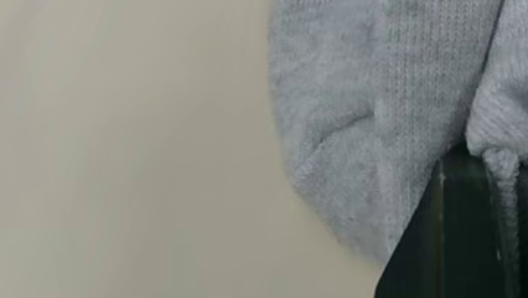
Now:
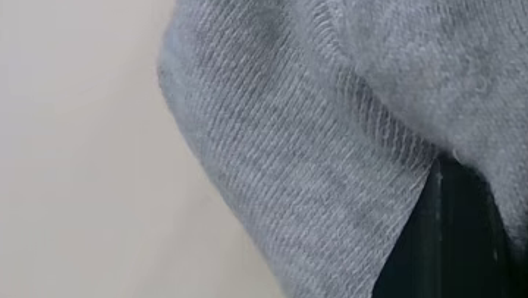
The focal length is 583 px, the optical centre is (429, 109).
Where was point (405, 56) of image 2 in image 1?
moved
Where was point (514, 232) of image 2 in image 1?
moved
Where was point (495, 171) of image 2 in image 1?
moved
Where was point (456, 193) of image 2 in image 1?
on the gripper
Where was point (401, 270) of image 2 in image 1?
on the gripper
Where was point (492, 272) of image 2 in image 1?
on the gripper
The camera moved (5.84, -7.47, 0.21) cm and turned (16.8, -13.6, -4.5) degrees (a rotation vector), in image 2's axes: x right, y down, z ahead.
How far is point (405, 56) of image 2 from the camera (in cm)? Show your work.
Match in image 1: it moved, so can't triangulate
Depth by eye ≈ 8.1 cm
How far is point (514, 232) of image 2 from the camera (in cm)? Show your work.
Match in image 1: it moved, so can't triangulate
Depth by eye ≈ 6.9 cm
